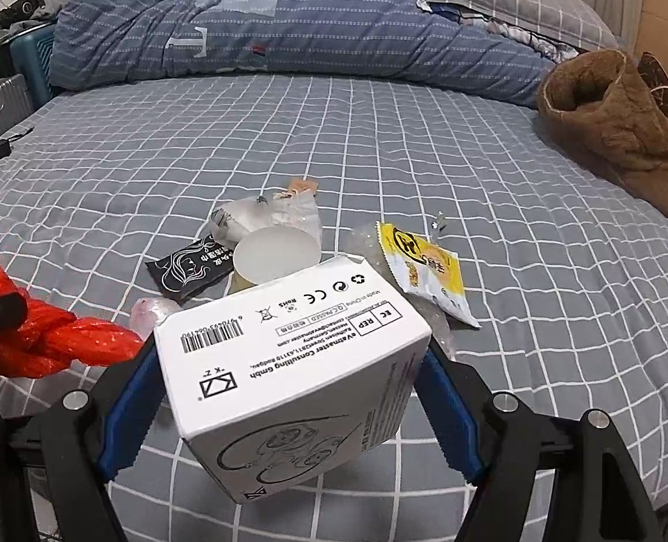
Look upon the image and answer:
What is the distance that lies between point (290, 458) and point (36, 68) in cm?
123.7

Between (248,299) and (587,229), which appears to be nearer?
(248,299)

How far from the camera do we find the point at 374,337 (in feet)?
0.29

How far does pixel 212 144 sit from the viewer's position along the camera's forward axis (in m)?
0.52

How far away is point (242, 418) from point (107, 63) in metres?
1.07

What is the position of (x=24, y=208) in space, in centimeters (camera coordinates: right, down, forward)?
(-45.4, -8.2, 37.4)

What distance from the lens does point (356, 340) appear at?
8.9cm

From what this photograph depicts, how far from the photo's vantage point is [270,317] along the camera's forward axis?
3.70 inches

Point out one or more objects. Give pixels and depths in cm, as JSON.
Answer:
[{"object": "white cardboard box", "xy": [291, 371], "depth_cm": 8.2}]

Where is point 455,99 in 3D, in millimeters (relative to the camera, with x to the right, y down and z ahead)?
(307, -405, 761)

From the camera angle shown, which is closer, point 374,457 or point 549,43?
point 374,457

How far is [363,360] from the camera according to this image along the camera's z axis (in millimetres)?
84

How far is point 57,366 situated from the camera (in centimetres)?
15.3

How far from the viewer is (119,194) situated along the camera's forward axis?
407 millimetres

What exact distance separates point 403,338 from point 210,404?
50 mm

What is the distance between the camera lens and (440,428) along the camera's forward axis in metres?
0.08

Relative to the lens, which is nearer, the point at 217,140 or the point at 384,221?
the point at 384,221

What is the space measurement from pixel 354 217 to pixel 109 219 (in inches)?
11.70
